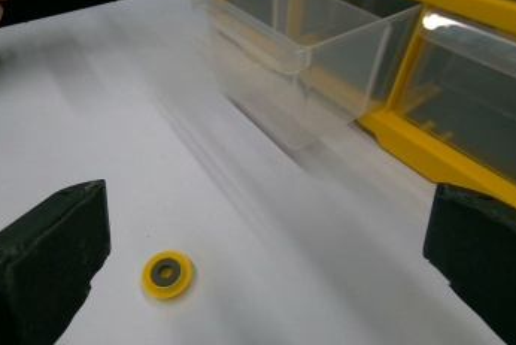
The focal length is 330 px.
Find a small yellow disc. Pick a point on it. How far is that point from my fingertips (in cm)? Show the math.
Where the fingertips would meet: at (259, 184), depth: about 11.2 cm
Small yellow disc: at (167, 274), depth: about 19.6 cm
Ahead = object depth - fingertip depth = 19.6 - 11.2 = 8.4 cm
Right of the fingertips: about -4.9 cm
Down from the fingertips: about 5.9 cm
Total distance = sqrt(ahead^2 + right^2 + down^2) = sqrt(8.4^2 + (-4.9)^2 + 5.9^2) = 11.4 cm
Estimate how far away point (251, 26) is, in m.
0.196
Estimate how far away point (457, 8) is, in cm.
18.1
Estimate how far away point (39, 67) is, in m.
0.370
